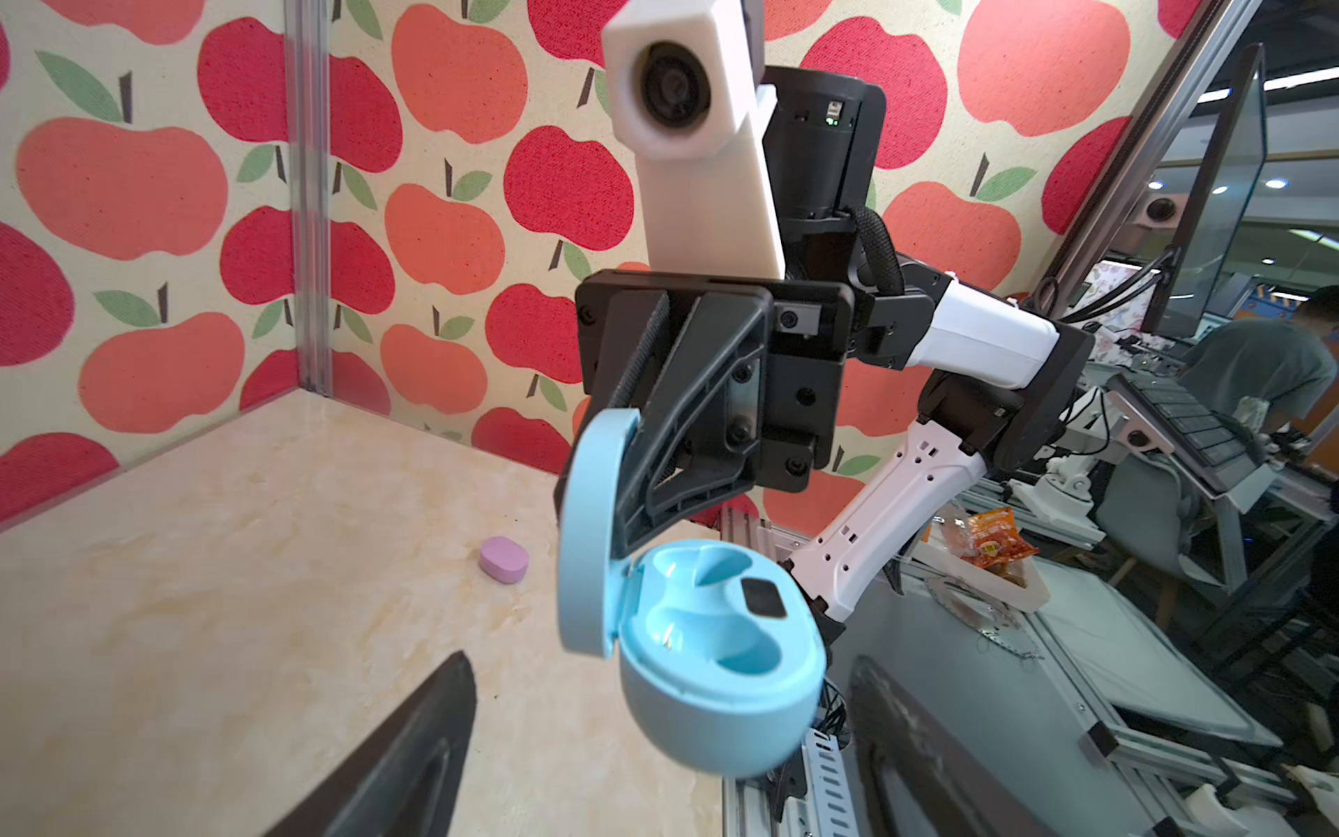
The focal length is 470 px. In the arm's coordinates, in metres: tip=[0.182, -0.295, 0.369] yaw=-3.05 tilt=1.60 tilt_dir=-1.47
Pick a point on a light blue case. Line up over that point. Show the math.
Light blue case: at (732, 649)
Where the gripper would land: below the picture
Error right in the picture ≈ 0.010 m
Error up in the picture ≈ -0.005 m (as if seen from straight overhead; perspective puts the point's pixel above the landing spot)
Picture right, in the arm's axes = (cos(yaw), sin(yaw)) = (cos(-3.05), sin(-3.05)) = (-0.996, -0.091)
Picture up, in the arm's axes = (-sin(yaw), cos(yaw)) = (0.091, -0.996)
Move = error right · picture right + error up · picture up = 0.010 · (-0.996, -0.091) + (-0.005) · (0.091, -0.996) = (-0.010, 0.004) m
Goal = tip + move = (0.182, -0.295) + (-0.010, 0.004) = (0.172, -0.291) m
Distance to move = √((-0.010)² + 0.004²) = 0.011 m
Already lined up (within 0.02 m)? 0.011 < 0.02, so yes
